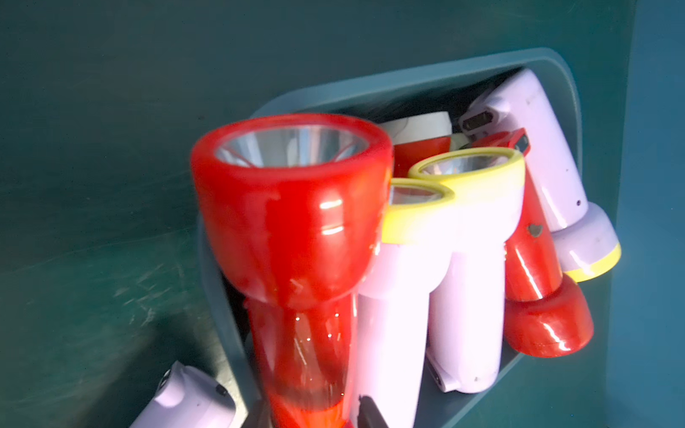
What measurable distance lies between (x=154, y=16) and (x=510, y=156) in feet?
0.543

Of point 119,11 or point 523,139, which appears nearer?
point 119,11

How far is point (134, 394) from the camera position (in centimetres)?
12.5

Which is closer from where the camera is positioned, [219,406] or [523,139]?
[219,406]

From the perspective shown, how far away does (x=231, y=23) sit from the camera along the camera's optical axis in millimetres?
140

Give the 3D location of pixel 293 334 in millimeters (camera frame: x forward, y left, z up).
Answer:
(79, 14, -33)

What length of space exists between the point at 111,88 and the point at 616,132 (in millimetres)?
535

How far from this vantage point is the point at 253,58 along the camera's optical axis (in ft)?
0.481

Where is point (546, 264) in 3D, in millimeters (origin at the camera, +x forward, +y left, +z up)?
(169, -111, -27)

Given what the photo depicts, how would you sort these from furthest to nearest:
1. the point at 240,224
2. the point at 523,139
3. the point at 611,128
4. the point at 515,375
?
the point at 611,128 → the point at 515,375 → the point at 523,139 → the point at 240,224

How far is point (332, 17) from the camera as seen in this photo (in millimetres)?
171

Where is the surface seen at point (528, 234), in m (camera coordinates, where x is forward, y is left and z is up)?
(0.164, -0.098, -0.011)

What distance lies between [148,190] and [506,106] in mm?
188

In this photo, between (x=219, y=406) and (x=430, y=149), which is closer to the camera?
(x=219, y=406)

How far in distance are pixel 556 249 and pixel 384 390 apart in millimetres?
135

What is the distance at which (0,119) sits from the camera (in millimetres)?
96

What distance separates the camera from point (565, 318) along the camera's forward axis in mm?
169

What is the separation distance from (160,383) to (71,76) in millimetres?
131

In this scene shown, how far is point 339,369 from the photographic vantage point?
0.094 meters

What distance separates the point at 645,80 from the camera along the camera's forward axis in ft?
1.345

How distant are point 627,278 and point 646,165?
0.512 ft

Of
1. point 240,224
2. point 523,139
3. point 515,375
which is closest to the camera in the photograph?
point 240,224

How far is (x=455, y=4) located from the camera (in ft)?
0.740
